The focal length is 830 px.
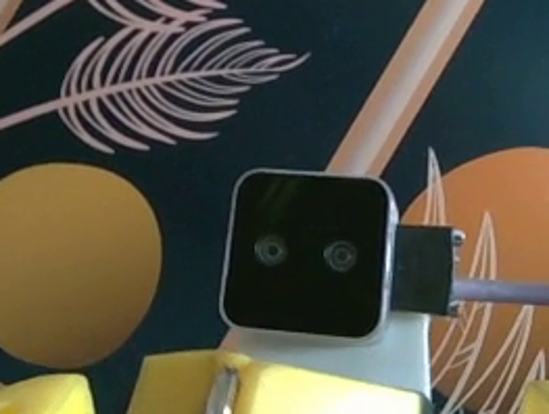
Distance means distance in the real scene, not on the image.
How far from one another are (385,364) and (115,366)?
1.814 feet

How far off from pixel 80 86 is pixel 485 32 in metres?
0.353

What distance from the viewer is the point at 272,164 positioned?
27.85 inches

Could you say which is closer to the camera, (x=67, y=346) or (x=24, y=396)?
(x=24, y=396)

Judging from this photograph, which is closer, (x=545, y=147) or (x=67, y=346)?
(x=545, y=147)

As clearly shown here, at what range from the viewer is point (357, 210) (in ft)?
0.704

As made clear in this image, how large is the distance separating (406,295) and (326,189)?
34 millimetres

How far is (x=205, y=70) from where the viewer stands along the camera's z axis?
710mm

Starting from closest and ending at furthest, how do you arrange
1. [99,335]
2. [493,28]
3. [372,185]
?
[372,185] → [493,28] → [99,335]

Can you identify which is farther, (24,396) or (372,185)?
(372,185)

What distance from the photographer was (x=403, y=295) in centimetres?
21.4

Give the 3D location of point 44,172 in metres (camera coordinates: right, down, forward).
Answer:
(-0.200, -0.031, 0.728)

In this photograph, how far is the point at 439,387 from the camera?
701 millimetres

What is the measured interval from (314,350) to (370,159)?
1.636ft

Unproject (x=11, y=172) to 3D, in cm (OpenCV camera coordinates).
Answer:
(-23.1, -3.1, 73.1)

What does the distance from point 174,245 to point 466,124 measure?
0.269 meters

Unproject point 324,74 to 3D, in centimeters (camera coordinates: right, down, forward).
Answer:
(4.3, -11.4, 69.9)

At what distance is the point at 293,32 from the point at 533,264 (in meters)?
0.280

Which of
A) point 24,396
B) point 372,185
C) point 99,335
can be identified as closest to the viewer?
point 24,396

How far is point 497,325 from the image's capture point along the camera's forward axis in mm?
693

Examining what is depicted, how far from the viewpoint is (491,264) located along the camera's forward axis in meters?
0.692

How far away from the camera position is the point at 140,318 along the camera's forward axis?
2.374 ft

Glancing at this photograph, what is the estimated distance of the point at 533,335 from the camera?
0.691 metres
